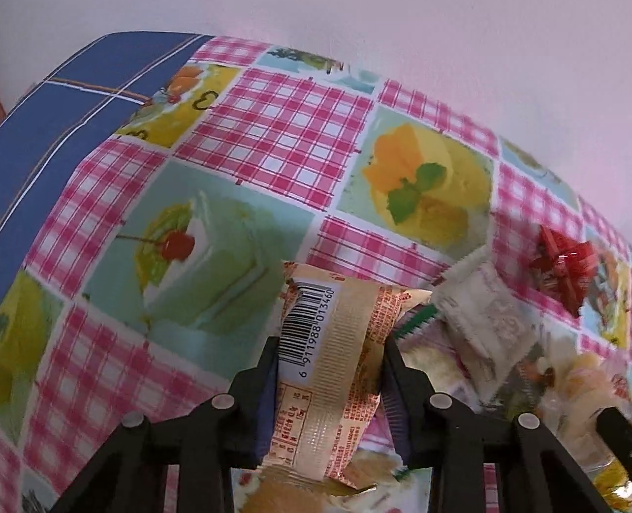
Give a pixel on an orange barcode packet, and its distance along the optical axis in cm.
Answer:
(334,358), 9.9 cm

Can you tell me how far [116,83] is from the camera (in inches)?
9.19

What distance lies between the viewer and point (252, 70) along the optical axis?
0.798 ft

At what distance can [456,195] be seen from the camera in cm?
21.4

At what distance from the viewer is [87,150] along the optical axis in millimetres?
190

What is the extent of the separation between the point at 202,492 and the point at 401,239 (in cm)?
18.0

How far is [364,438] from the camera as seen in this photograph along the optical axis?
140 mm

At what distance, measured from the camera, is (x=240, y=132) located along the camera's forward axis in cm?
21.5

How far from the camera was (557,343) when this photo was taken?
0.587 ft

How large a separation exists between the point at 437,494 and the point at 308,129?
23.4 cm

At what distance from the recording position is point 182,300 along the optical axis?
15.6cm

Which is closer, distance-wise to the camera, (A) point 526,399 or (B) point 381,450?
(B) point 381,450

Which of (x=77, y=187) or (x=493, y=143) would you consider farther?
(x=493, y=143)

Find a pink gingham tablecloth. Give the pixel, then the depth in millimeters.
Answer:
[290,137], 217 millimeters

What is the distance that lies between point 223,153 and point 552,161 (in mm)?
328

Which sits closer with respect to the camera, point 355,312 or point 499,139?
point 355,312

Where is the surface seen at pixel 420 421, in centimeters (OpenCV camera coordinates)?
(2.8, 4.5, 6.9)

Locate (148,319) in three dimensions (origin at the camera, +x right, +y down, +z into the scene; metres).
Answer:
(-0.094, 0.034, 0.148)

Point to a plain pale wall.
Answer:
[378, 4]

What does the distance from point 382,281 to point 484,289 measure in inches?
2.59
